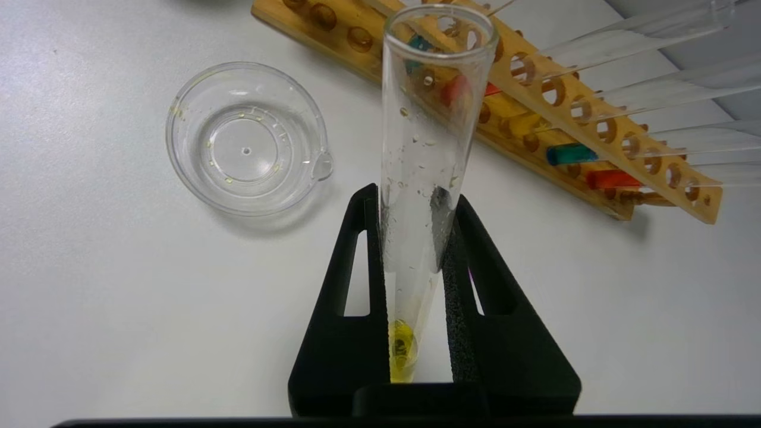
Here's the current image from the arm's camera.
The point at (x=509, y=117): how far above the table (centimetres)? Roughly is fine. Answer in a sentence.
The point at (x=509, y=117) is 2 cm above the table.
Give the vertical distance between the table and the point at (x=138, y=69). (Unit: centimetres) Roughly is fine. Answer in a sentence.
Relative to the table, the height of the point at (x=138, y=69) is 0 cm.
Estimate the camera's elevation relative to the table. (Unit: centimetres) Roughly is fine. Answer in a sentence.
The camera is 27 cm above the table.
